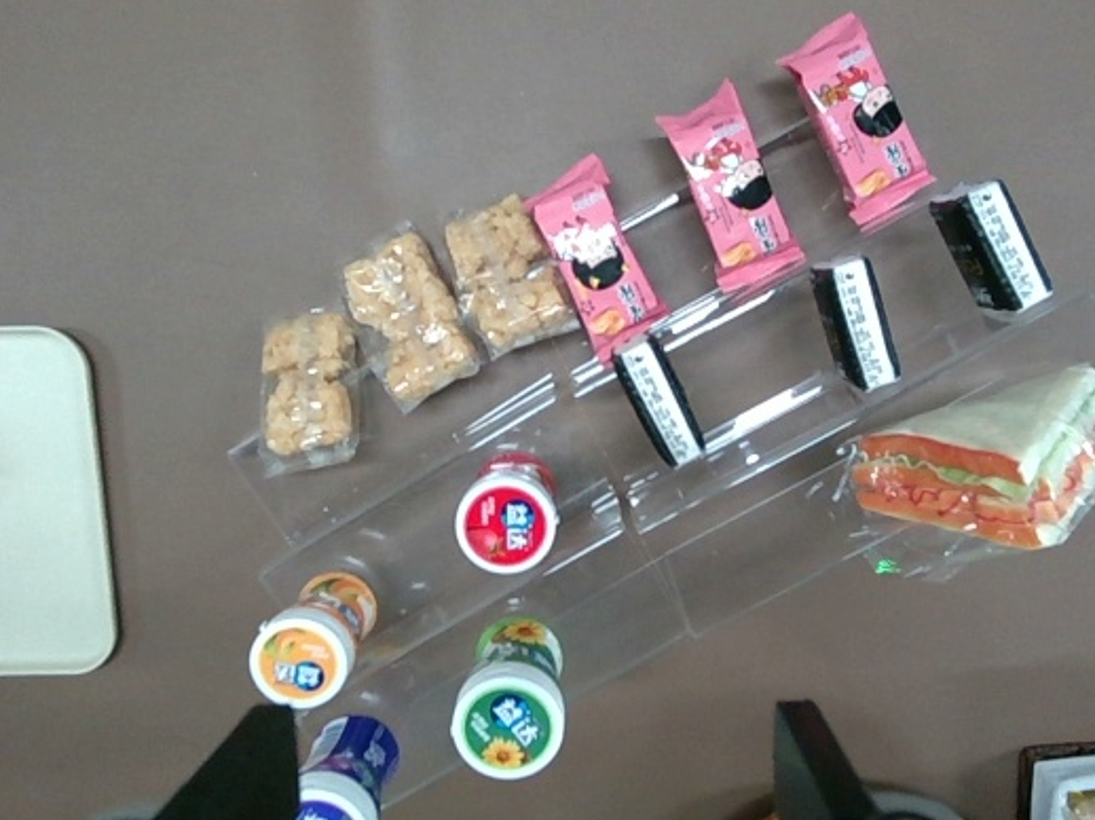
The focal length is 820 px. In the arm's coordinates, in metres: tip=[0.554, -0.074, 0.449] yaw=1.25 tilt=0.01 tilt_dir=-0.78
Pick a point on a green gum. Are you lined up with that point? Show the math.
Green gum: pixel (506, 717)
Where the gripper would land: (588, 416)
Offset right in the picture: about -0.038 m
Offset up in the picture: about -0.118 m
Picture right, in the arm's axes = (cos(yaw), sin(yaw)) = (cos(1.25), sin(1.25)) = (0.315, 0.949)
Picture up, in the arm's axes = (-sin(yaw), cos(yaw)) = (-0.949, 0.315)
Move = offset right * picture right + offset up * picture up = -0.038 * (0.315, 0.949) + (-0.118) * (-0.949, 0.315) = (0.100, -0.073) m
New position = tip + move = (0.554, -0.074) + (0.100, -0.073) = (0.654, -0.147) m
Distance to move = sqrt(0.100^2 + (-0.073)^2) = 0.124 m
Lined up (within 0.02 m)? 0.124 >= 0.02, so no
